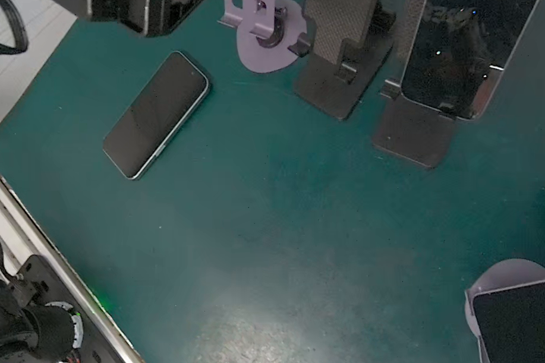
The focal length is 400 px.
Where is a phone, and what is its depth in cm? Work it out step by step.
Position in the image: (176, 88)
Endpoints: (116, 166), (195, 64)
Apparent span = √((195 − 116)² + (166 − 64)²) = 129 px
Actual span ≈ 14.9 cm
Depth = focal length × actual span ÷ apparent span = 400 × 14.9 ÷ 129 = 46.2 cm
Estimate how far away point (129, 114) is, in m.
0.493
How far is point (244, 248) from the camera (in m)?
0.435
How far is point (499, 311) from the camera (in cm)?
30.1
